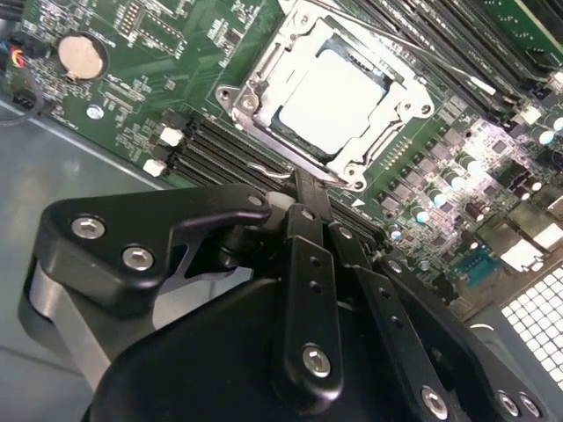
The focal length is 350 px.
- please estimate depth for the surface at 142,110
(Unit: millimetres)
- I'd estimate 187 mm.
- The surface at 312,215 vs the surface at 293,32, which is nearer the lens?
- The surface at 312,215, it seems.
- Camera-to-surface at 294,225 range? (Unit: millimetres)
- Roughly 111 mm.
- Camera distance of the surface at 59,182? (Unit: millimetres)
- 199 mm from the camera.
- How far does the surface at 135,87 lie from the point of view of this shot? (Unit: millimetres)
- Looks like 181 mm.
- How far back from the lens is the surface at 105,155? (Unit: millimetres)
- It's about 195 mm away.
